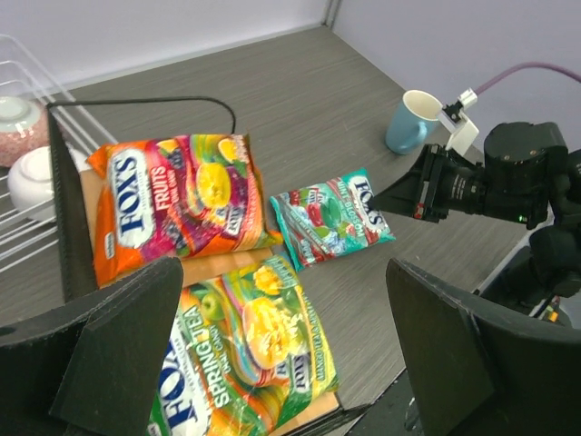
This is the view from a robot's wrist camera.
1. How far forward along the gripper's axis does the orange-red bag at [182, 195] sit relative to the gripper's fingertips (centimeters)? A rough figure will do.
13 centimeters more.
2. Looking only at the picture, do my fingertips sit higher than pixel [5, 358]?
Yes.
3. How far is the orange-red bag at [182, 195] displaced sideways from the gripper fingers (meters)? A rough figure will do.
0.09 meters left to line up with the orange-red bag at [182, 195].
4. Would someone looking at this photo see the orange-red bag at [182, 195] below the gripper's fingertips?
No.
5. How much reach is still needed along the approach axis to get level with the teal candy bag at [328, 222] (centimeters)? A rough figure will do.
Estimated 26 centimeters.
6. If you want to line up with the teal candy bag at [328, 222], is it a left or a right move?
That's right.
